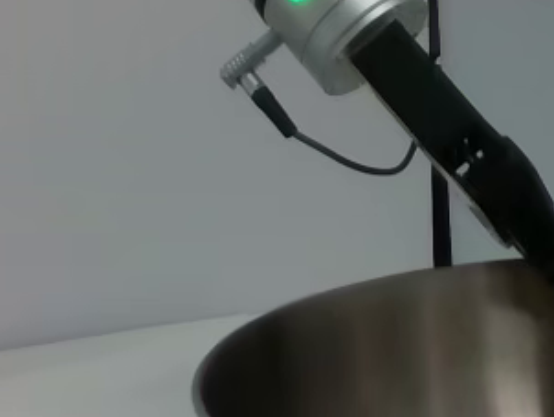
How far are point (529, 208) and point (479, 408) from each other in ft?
0.282

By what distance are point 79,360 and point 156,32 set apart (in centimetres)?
26.3

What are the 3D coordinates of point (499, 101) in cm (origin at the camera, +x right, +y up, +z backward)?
(18.7, 9.0, -92.3)

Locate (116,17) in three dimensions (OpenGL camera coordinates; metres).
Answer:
(-0.124, 0.148, -0.872)

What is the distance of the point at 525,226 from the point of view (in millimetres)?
429

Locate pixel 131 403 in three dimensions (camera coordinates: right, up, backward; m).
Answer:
(-0.091, -0.122, -0.704)

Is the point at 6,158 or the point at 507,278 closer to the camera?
the point at 507,278

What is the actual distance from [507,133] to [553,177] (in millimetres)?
66

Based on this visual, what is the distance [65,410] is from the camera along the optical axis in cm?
69.8

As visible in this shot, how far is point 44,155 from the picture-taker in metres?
0.863

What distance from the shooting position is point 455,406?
449 millimetres

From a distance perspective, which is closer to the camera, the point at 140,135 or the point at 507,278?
the point at 507,278

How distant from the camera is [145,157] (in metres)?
0.896

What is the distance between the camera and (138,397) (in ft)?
2.339

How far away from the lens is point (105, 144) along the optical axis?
881 mm

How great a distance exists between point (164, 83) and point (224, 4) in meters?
0.082

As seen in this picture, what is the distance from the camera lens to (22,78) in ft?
2.784

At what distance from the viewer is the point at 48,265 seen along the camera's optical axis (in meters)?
0.874

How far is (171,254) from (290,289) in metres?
0.114

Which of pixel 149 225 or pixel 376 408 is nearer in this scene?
pixel 376 408

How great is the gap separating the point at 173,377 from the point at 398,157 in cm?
33.4
